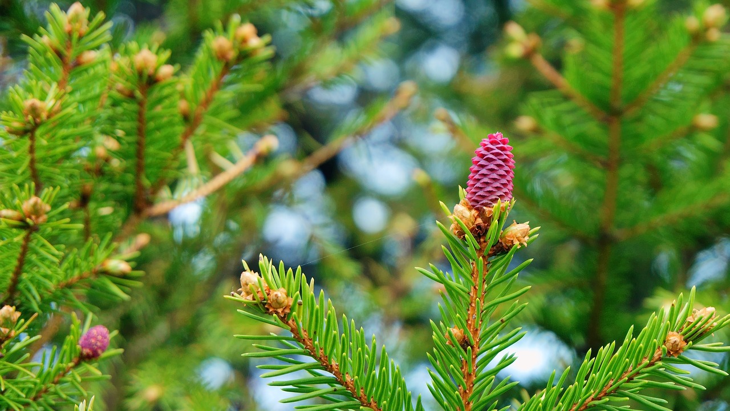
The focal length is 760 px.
Question: Find the real distance, not the image one, between the pink spruce cone at (491, 172) and the spruce branch at (218, 179). Give it in centimeters. Reply in plain English.
Answer: The estimated distance from the spruce branch at (218, 179) to the pink spruce cone at (491, 172) is 22 centimeters.

Question: How far does the pink spruce cone at (491, 172) extend at its longest? Give it in centimeters. Reply in plain English.
Answer: The estimated length of the pink spruce cone at (491, 172) is 3 centimeters.

Question: How far off is the conifer twig at (192, 125) from whoever took this picture? Give it in centimeters. Reply in plain English.
Answer: From the lens, the conifer twig at (192, 125) is about 42 centimeters away.

Question: Is the width of the pink spruce cone at (491, 172) above 3 centimeters? True or false?
Answer: False.

Question: Which of the pink spruce cone at (491, 172) and the spruce branch at (218, 179) is at the front, depth-wise? Reply in plain English.
Answer: Of the two, the pink spruce cone at (491, 172) and the spruce branch at (218, 179), the one nearest the camera is the pink spruce cone.

